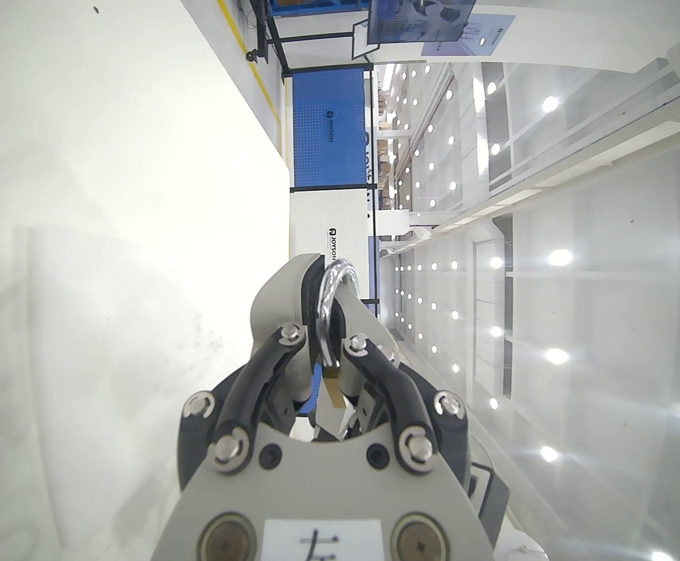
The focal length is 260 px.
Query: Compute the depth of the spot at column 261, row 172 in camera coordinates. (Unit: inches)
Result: About 18.8 inches
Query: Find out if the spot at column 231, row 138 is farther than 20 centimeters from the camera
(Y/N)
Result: Y
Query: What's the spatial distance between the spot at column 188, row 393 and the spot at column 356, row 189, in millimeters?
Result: About 3165 millimeters
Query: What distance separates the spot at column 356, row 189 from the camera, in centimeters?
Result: About 313.4 centimeters
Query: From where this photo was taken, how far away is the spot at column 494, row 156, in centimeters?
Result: About 446.6 centimeters
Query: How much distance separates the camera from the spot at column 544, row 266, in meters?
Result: About 4.077 meters
